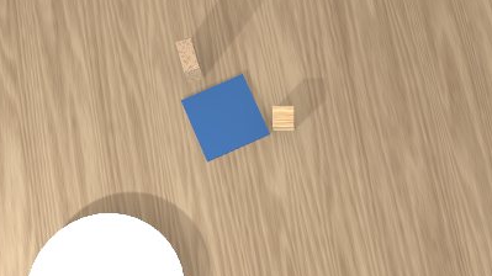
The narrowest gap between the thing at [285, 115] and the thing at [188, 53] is 104mm.
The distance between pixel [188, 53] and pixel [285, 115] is 151mm.
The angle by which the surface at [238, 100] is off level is 0 deg.
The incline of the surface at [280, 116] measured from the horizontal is 0 deg.
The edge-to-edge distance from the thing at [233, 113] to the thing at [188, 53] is 16mm.
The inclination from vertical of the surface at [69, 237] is 61 deg.
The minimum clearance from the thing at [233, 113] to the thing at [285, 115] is 6mm.
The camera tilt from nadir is 11 deg.
